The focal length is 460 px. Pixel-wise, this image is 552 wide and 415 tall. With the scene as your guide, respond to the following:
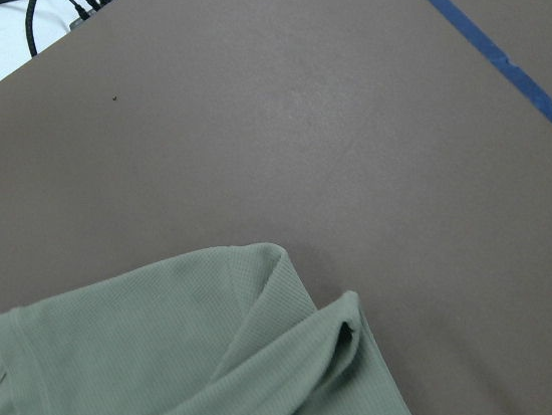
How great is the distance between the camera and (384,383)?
240 millimetres

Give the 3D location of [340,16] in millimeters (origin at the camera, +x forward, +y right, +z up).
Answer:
(314, 44, 129)

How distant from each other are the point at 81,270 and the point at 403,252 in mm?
201

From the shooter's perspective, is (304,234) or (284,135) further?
(284,135)

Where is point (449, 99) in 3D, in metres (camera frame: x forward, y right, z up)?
(0.281, 0.104, 0.065)

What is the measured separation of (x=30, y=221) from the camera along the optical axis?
1.042 feet

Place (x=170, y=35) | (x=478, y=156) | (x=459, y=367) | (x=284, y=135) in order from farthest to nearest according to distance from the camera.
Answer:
1. (x=170, y=35)
2. (x=284, y=135)
3. (x=478, y=156)
4. (x=459, y=367)

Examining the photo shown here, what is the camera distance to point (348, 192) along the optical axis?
27.7cm

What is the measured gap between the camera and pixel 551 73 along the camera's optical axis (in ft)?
0.89

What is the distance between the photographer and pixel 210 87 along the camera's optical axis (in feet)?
1.05

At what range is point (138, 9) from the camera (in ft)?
1.16

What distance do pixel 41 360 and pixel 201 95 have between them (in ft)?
0.65

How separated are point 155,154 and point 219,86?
0.208ft

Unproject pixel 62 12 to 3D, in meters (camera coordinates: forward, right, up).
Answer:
(0.471, -0.217, 0.198)

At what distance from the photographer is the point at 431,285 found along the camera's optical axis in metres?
0.25

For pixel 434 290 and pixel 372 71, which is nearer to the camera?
pixel 434 290

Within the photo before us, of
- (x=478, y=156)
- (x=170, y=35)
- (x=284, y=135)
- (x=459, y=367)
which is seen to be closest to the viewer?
(x=459, y=367)

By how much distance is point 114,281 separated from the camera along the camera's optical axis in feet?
0.95

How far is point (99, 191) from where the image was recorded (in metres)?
0.31

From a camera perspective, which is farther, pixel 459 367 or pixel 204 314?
pixel 204 314

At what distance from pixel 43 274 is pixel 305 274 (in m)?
0.17

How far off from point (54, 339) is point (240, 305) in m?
0.12

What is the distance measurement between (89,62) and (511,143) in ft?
0.97
